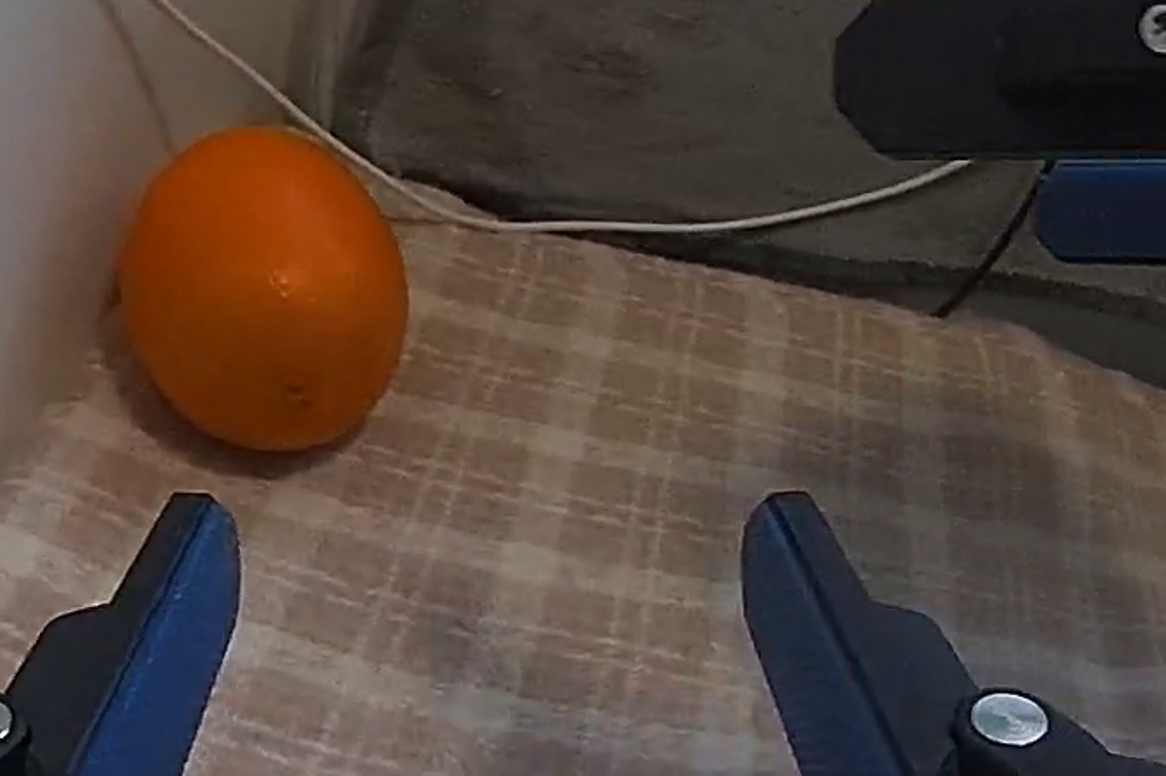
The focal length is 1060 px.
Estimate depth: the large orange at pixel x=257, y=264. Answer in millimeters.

around 211 millimeters

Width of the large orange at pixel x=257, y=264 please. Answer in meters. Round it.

around 0.06 meters

